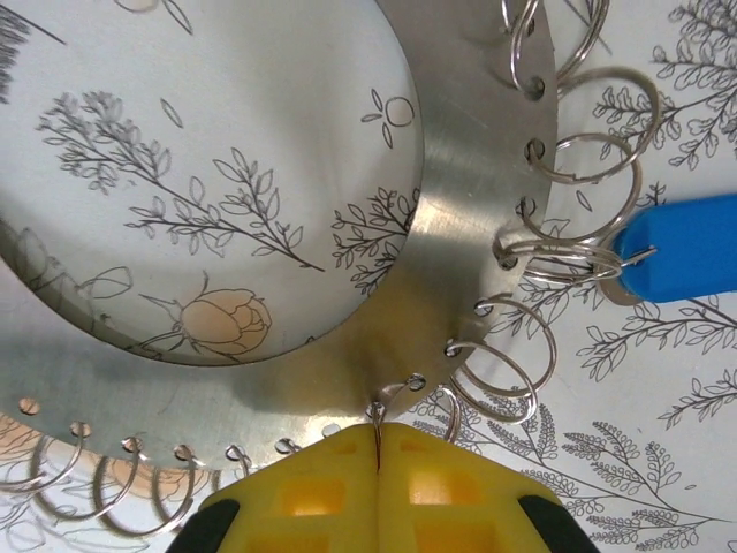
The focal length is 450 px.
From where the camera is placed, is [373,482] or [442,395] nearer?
[373,482]

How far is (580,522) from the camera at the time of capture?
125 millimetres

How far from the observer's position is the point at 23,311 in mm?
91

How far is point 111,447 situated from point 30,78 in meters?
0.077

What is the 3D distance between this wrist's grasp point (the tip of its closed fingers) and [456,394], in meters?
0.026

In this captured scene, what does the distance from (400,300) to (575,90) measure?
2.19 inches

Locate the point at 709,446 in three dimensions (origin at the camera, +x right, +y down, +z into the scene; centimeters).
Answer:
(9.2, 4.6, 12.1)

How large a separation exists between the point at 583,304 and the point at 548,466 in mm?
46

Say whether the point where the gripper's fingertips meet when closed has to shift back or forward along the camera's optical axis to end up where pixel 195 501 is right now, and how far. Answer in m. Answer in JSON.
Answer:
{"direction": "forward", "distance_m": 0.019}

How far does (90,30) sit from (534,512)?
0.107m

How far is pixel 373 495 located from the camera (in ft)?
0.213

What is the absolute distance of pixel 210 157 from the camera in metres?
0.088

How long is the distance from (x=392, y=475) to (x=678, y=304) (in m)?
0.083

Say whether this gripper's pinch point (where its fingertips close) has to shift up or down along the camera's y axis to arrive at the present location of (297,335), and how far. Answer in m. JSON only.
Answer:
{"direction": "up", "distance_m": 0.022}

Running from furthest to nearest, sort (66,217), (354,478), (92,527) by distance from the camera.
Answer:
(92,527), (66,217), (354,478)

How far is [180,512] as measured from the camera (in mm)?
112

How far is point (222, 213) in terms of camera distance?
92 mm

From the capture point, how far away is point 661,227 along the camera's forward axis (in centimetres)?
9.7

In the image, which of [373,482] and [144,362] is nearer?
[373,482]

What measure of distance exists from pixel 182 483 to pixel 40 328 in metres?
0.049

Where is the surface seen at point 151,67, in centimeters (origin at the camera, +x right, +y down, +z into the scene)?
(-4.1, -3.9, 8.3)

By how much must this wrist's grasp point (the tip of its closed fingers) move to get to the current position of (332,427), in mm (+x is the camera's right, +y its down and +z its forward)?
(-10, -1, 10)

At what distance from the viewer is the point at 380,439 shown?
8.2 cm

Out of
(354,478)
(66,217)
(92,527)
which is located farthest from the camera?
(92,527)

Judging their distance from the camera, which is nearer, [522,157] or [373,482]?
[373,482]

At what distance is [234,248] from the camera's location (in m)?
0.094

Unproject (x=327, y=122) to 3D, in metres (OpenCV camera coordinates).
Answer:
(-0.009, -0.030, 0.088)
